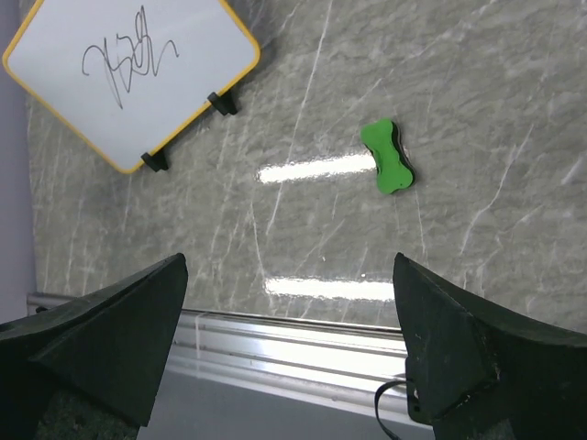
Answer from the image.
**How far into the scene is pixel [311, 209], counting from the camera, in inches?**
Looking through the camera, pixel [311, 209] is about 16.7 inches away.

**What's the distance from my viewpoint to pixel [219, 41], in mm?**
In camera coordinates, pixel [219, 41] has a depth of 419 millimeters.

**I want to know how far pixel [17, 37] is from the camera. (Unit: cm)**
The distance from the camera to pixel [17, 37] is 44.6 centimeters.

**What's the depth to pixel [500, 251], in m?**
Pixel [500, 251] appears at a camera distance of 0.330 meters.

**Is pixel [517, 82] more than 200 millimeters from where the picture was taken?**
yes

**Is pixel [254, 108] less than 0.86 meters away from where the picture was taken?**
yes

